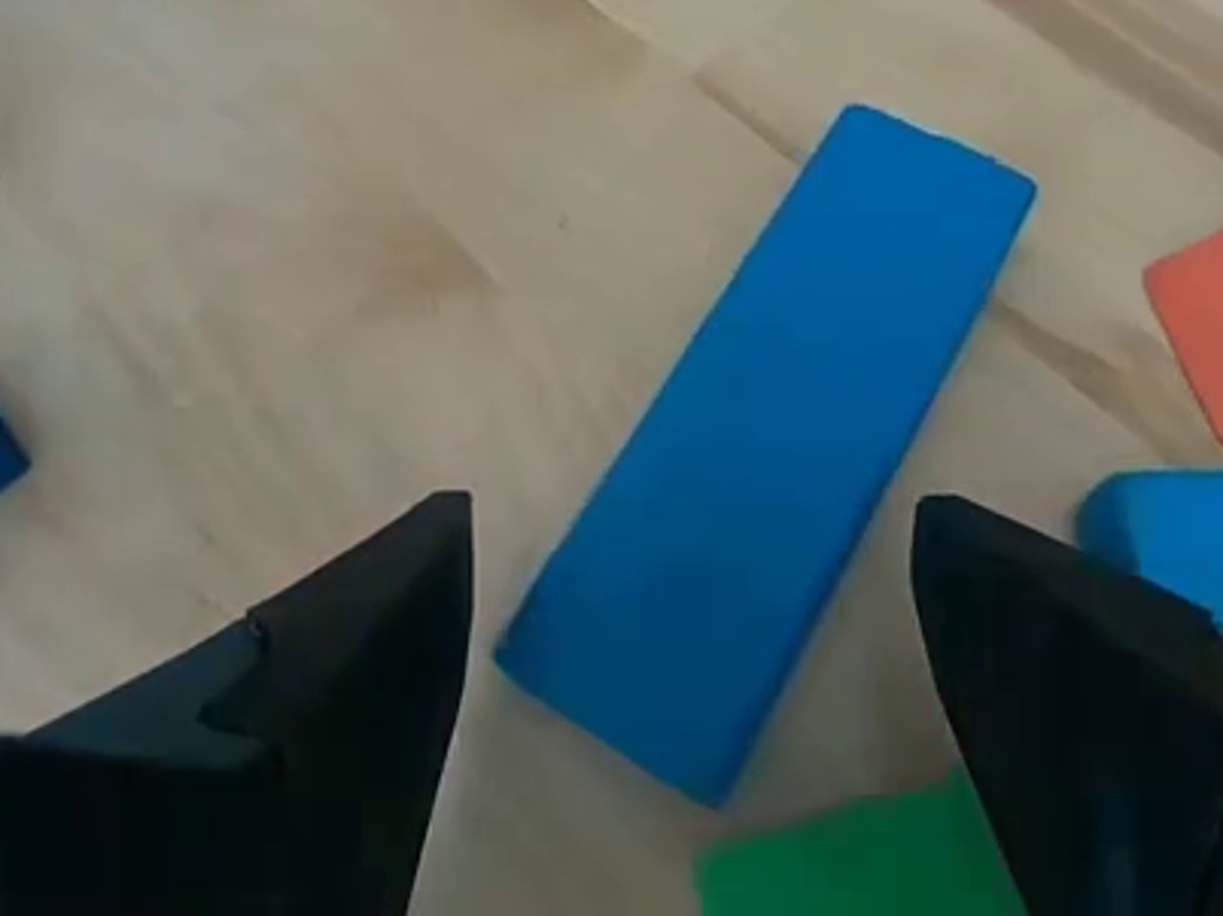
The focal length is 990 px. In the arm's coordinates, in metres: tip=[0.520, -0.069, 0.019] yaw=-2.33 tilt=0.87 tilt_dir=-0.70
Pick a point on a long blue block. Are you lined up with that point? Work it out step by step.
Long blue block: pixel (774, 442)
Where the gripper would land if lowered straight down: (703, 557)
Gap right in the image ~ 0.010 m
Gap up in the image ~ 0.013 m
Image right, in the arm's axes = (cos(yaw), sin(yaw)) = (cos(-2.33), sin(-2.33)) = (-0.688, -0.725)
Image up, in the arm's axes = (-sin(yaw), cos(yaw)) = (0.725, -0.688)
Move = gap right * image right + gap up * image up = 0.010 * (-0.688, -0.725) + 0.013 * (0.725, -0.688) = (0.003, -0.016) m
Target = tip + move = (0.520, -0.069) + (0.003, -0.016) = (0.523, -0.085) m
Length of the move = sqrt(0.003**2 + (-0.016)**2) = 0.016 m
Lined up (within 0.02 m)? 0.016 < 0.02, so yes
